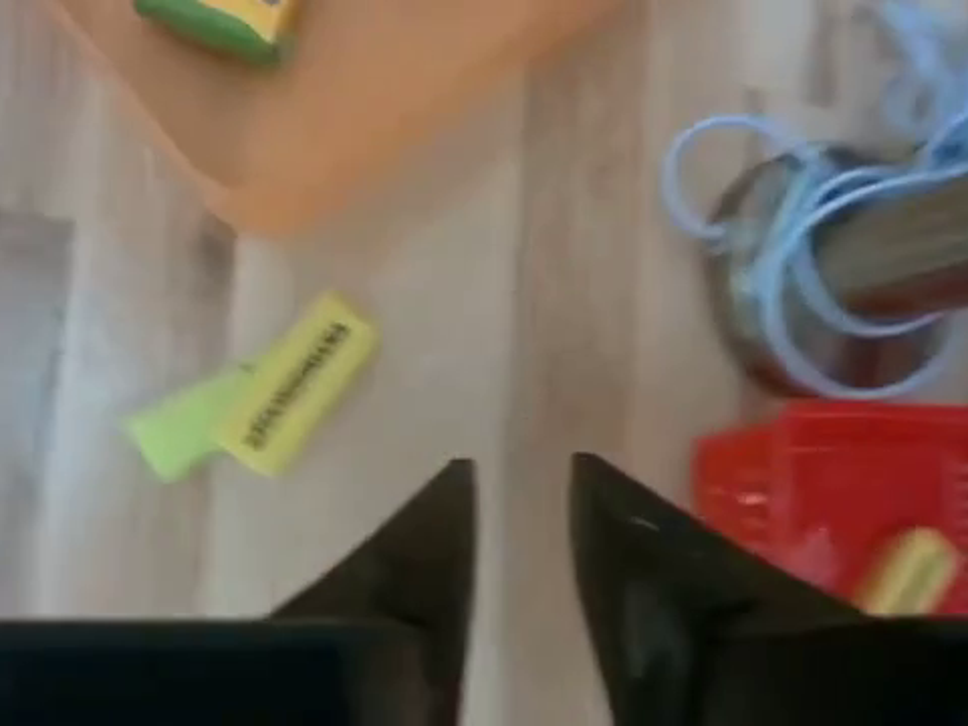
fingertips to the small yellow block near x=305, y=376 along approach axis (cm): 7.9
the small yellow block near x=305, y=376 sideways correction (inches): left: 2.2
